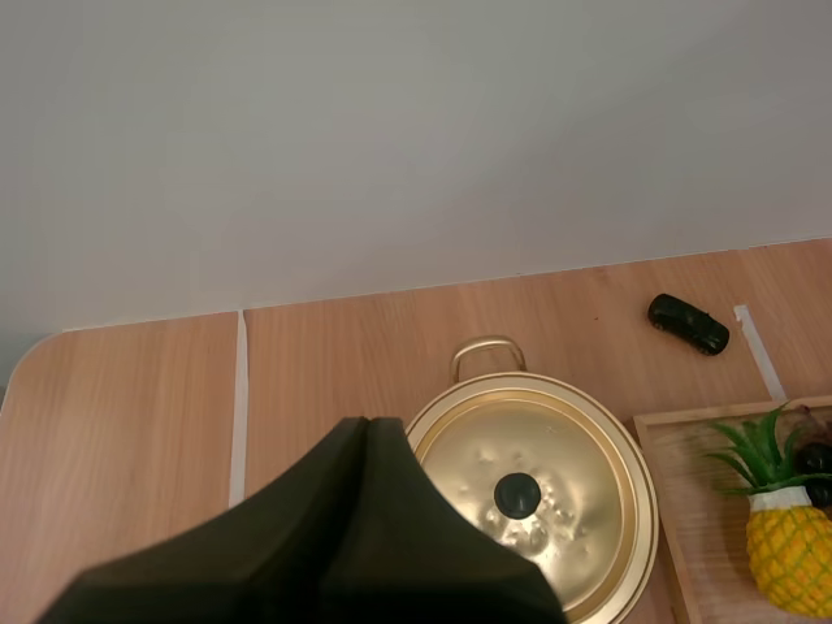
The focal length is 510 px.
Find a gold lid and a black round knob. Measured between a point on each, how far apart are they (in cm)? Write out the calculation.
Gold lid: pixel (527, 455), depth ≈ 33.5 cm
Black round knob: pixel (518, 490), depth ≈ 31.8 cm
Offset in the image plane ≈ 2.0 cm
Depth offset = 33.5 - 31.8 = 1.7 cm
Distance = √(offset in the image plane² + depth offset²) = √(2.0² + 1.7²) = 2.6 cm
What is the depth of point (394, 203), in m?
0.366
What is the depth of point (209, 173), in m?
0.318
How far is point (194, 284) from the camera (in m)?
0.436
